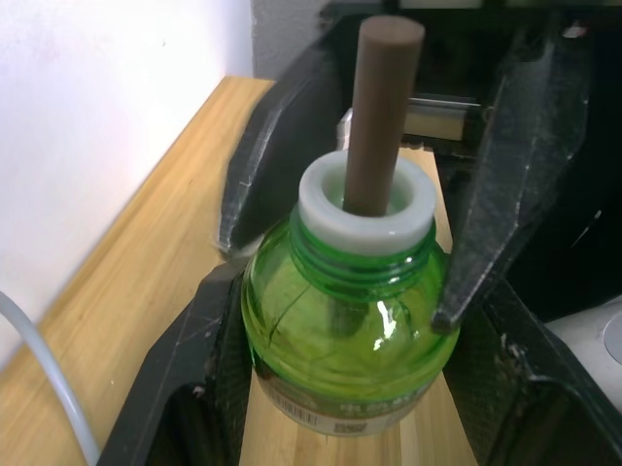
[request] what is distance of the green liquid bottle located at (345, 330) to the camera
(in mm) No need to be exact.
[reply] That's 62 millimeters.
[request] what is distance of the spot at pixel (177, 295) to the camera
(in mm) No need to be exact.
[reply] That's 282 millimeters.
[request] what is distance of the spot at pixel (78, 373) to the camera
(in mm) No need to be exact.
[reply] That's 238 millimeters.
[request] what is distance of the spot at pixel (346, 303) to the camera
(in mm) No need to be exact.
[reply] That's 62 millimeters.
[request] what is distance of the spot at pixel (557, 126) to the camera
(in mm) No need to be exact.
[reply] That's 70 millimeters.
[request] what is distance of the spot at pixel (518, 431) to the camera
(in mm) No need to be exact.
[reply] That's 60 millimeters.
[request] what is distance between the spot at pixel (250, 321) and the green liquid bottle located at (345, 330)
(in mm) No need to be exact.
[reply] Around 18 millimeters.
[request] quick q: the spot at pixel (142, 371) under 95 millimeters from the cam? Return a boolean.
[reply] true
